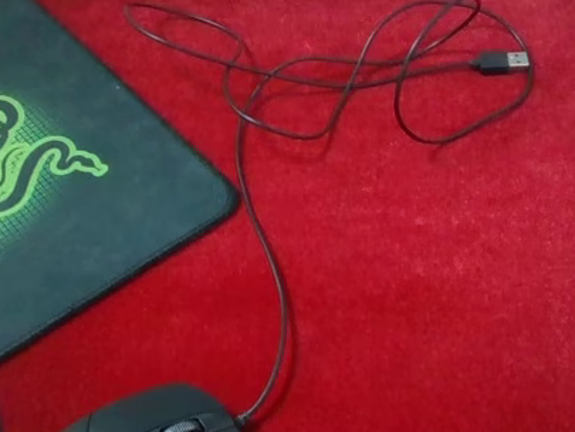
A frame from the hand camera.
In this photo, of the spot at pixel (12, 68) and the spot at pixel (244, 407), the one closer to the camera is the spot at pixel (244, 407).
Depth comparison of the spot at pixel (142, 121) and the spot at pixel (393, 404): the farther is the spot at pixel (142, 121).
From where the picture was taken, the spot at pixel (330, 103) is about 518 mm away.
